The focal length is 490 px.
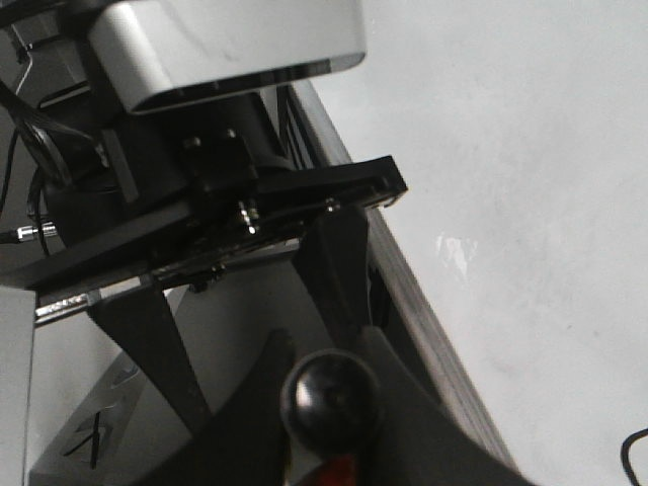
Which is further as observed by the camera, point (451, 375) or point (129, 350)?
point (451, 375)

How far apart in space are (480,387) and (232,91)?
0.725 feet

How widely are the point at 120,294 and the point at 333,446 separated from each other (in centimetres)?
11.2

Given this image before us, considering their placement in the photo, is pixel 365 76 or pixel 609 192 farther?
pixel 365 76

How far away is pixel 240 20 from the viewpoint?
0.377ft

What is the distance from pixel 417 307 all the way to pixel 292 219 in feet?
0.484

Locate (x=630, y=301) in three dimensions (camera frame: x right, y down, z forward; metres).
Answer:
(0.149, 0.034, 0.246)

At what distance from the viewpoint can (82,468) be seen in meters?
0.466

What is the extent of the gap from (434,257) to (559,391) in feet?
0.355

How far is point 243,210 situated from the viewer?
6.84 inches

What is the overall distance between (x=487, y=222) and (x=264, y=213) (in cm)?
17.6

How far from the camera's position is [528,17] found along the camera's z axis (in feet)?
1.160

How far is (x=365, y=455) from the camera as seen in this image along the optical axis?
3.29 inches

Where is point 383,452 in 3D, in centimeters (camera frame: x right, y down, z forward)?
(0.8, 3.2, 7.4)

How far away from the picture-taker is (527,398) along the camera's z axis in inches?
10.15

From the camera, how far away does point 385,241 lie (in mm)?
354

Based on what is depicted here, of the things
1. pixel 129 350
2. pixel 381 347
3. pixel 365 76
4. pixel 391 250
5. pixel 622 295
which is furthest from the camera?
pixel 365 76

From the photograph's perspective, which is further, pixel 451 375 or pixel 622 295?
pixel 451 375

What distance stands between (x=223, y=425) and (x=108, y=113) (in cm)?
13.7

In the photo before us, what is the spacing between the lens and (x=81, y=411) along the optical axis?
0.441 metres

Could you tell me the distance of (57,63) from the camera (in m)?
0.346

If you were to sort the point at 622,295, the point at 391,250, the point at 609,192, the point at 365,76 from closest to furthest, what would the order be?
1. the point at 622,295
2. the point at 609,192
3. the point at 391,250
4. the point at 365,76

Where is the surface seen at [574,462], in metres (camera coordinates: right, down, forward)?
(0.116, 0.108, 0.235)
